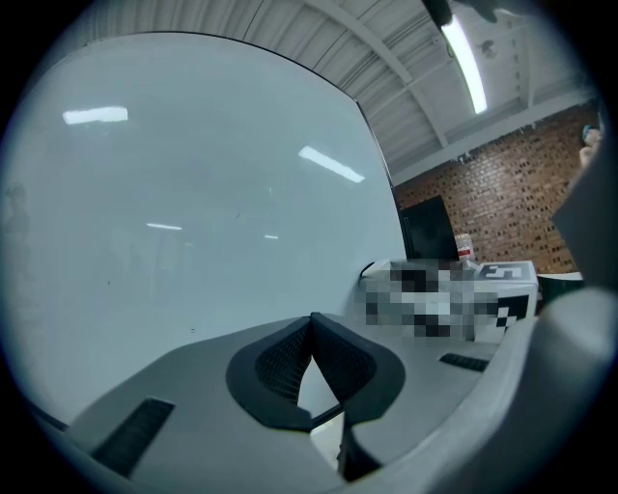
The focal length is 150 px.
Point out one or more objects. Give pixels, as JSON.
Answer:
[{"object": "brick wall", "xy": [503, 202]}, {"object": "board", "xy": [173, 212]}]

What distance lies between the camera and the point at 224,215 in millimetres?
121

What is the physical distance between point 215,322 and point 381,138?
2275 millimetres

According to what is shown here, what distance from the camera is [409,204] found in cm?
178.9

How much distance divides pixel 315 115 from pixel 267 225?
0.268 metres

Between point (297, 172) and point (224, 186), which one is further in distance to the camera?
point (297, 172)

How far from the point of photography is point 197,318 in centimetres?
9.2

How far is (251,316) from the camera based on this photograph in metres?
0.117

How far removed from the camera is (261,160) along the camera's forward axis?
153 millimetres

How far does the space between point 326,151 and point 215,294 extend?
0.860ft

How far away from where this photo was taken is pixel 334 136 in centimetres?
25.6

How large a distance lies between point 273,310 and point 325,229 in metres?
0.115

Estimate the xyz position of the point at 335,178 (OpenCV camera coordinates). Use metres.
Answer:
(0.043, -0.110, 0.224)

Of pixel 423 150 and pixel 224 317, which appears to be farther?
pixel 423 150

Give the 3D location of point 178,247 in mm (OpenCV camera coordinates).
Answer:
(-106, 2, 95)

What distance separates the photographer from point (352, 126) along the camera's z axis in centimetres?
32.5

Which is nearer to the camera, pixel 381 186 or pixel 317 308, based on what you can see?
pixel 317 308

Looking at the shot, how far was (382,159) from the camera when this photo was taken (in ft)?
1.232
